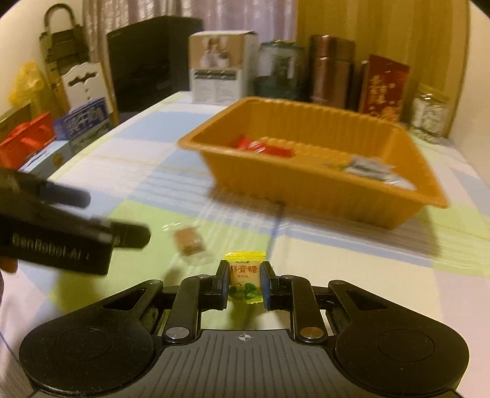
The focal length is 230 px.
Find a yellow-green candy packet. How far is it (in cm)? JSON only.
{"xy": [244, 289], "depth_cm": 12.6}
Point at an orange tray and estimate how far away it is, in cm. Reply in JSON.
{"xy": [324, 136], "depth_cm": 33.4}
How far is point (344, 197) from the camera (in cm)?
19.7
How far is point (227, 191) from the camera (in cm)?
25.9
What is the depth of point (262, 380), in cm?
4.0
